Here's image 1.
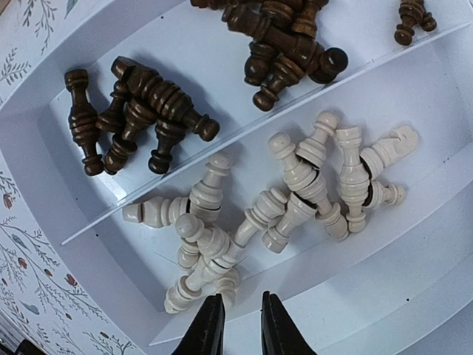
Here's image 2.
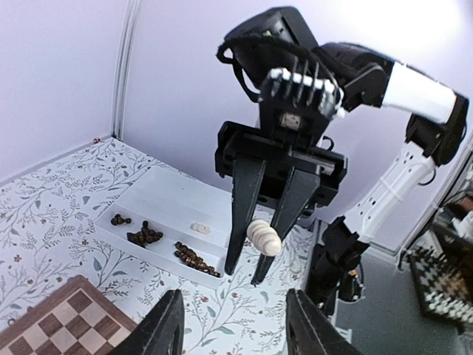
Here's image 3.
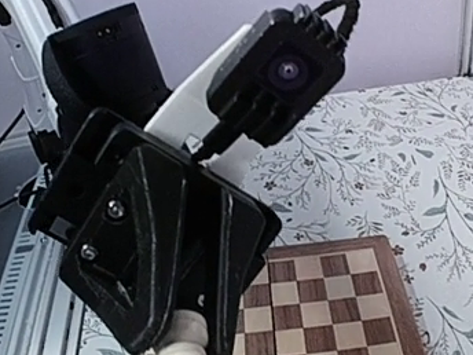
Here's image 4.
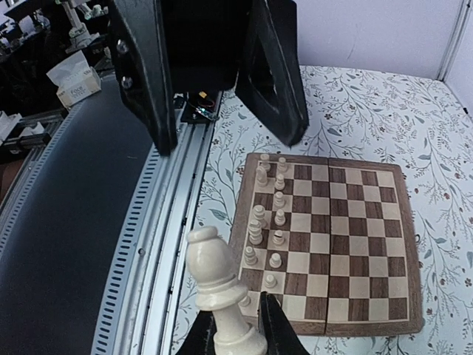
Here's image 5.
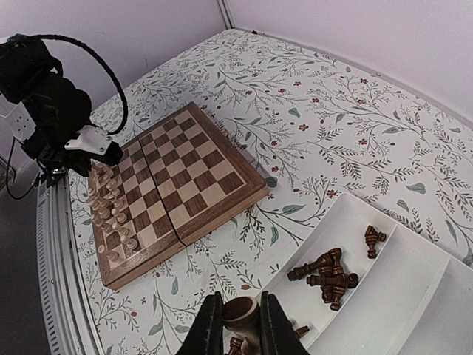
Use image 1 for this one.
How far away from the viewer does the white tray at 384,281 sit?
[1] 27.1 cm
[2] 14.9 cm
2

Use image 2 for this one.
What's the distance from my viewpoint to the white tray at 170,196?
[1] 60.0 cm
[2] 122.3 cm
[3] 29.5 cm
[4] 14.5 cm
1

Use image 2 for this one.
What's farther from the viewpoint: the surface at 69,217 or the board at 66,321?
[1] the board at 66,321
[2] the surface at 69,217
2

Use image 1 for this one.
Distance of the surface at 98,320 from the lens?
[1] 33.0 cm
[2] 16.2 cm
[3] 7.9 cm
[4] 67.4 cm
2

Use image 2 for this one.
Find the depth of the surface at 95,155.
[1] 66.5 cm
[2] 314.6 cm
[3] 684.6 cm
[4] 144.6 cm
1

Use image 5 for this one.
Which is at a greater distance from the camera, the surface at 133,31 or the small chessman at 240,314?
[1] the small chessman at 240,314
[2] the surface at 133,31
2

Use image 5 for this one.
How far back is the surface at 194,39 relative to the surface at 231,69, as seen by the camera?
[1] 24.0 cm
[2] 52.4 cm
1

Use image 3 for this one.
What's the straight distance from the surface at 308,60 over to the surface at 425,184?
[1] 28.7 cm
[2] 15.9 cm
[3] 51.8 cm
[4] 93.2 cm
3

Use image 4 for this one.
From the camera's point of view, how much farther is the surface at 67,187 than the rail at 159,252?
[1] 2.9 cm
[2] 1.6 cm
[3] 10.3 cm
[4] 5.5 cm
3

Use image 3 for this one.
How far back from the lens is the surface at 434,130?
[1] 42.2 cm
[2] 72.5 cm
2

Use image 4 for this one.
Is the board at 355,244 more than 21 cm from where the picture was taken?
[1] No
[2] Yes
2

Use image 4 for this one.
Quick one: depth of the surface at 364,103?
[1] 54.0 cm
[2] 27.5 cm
1

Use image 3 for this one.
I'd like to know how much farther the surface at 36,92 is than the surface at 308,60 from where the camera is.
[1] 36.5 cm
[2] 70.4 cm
1

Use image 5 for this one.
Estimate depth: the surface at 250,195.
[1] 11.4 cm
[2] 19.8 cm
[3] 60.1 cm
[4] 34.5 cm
4

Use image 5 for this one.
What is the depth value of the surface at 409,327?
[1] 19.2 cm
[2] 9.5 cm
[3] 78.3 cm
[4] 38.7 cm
1

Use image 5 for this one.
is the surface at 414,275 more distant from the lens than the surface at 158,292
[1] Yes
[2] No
2

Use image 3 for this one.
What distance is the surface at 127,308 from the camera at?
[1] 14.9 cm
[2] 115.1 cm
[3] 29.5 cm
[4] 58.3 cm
1

